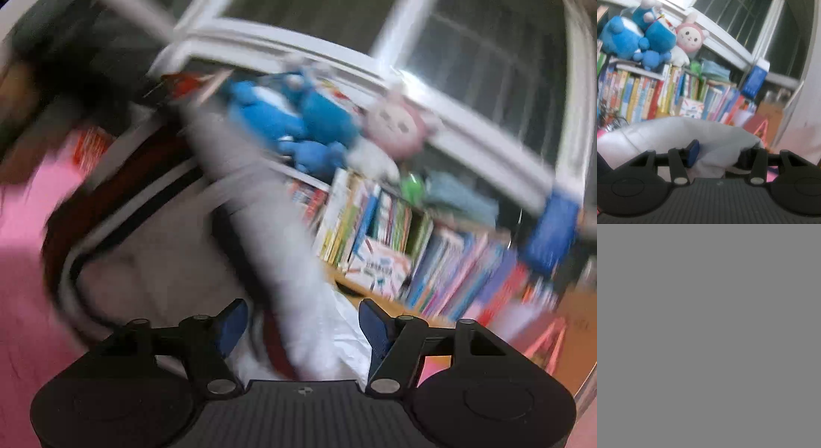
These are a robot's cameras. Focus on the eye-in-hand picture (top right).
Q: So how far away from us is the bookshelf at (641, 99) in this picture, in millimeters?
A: 458 mm
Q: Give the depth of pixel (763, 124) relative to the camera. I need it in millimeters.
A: 651 mm
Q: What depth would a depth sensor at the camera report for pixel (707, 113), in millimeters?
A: 665 mm
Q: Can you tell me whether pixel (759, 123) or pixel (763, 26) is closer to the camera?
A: pixel (759, 123)
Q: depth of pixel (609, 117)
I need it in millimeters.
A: 372 mm
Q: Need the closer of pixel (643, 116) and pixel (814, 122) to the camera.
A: pixel (643, 116)
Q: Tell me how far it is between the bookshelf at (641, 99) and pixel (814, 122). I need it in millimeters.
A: 894 mm
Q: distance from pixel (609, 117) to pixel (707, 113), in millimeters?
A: 461 mm
